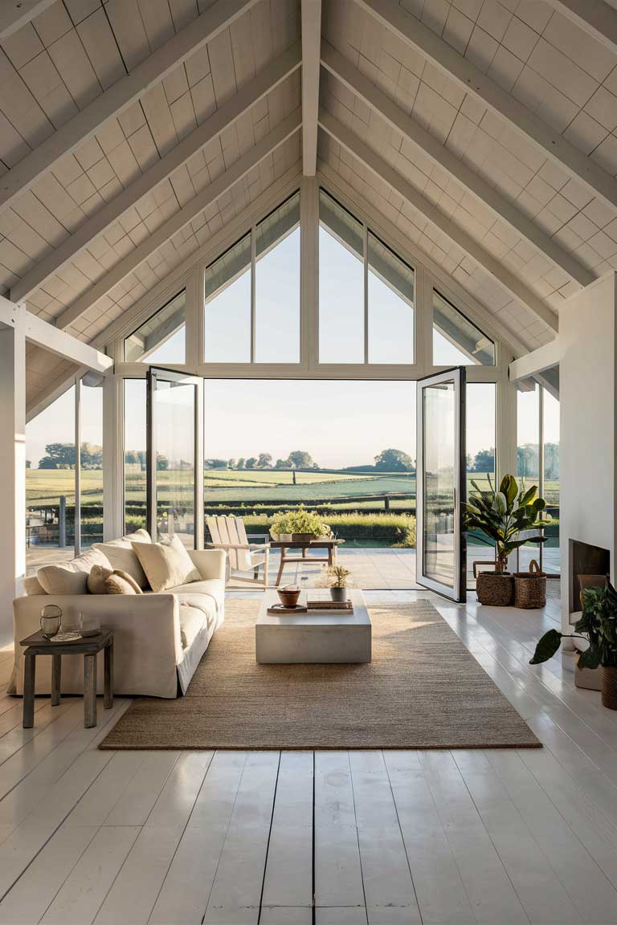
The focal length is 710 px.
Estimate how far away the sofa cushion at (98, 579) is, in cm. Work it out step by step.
Opposite edges: (97, 564), (97, 594)
Actual span ≈ 17.8 cm
Span in the image = 594 - 564 = 30 px
Distance from the camera = focal length * actual span / span in the image = 710 * 17.8 / 30 = 421.3 cm
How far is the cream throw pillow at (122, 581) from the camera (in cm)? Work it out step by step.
Opposite edges: (107, 589), (141, 589)
Actual span ≈ 20.8 cm
Span in the image = 141 - 107 = 34 px
Distance from the camera = focal length * actual span / span in the image = 710 * 20.8 / 34 = 434.4 cm
